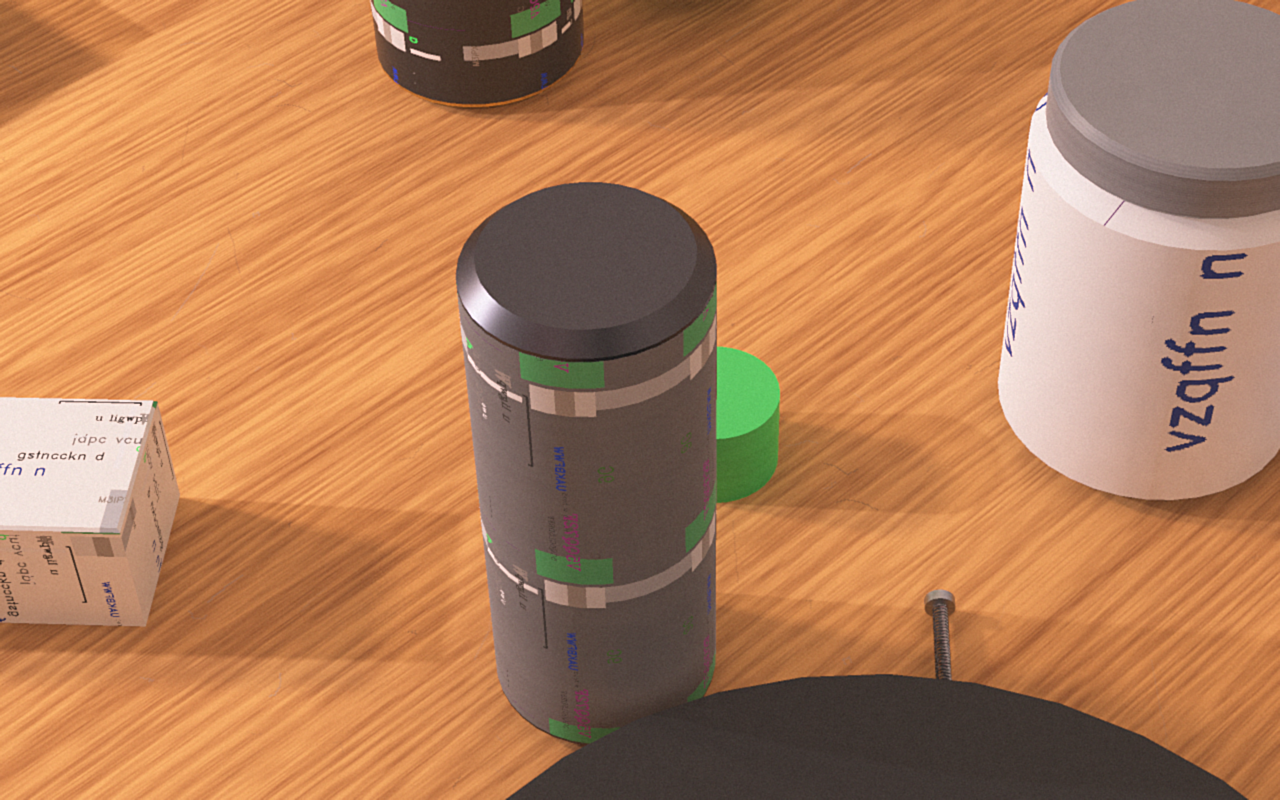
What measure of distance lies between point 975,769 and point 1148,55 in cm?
17.3

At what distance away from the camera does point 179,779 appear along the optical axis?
53.5 cm

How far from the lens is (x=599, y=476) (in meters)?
0.47

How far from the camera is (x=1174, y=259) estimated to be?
0.53m

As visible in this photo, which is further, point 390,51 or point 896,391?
point 390,51

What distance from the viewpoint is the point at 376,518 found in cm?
59.2

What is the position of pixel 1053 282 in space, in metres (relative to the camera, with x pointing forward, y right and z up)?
(0.554, 0.100, 0.028)

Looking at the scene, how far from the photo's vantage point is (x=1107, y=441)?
1.879 feet

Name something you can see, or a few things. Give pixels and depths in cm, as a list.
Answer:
- can (594, 451): 46.3 cm

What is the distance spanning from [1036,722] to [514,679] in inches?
4.73

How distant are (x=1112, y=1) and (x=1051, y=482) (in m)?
0.22

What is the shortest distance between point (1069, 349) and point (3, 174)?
13.07 inches

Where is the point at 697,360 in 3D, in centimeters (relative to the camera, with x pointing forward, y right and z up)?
(46.2, 1.2, 0.8)

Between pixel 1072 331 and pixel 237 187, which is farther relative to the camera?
pixel 237 187

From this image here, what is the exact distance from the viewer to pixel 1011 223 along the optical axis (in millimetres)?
668

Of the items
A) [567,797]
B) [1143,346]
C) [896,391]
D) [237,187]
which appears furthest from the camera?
[237,187]

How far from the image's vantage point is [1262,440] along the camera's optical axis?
57.9 cm

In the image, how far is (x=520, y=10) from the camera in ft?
2.25
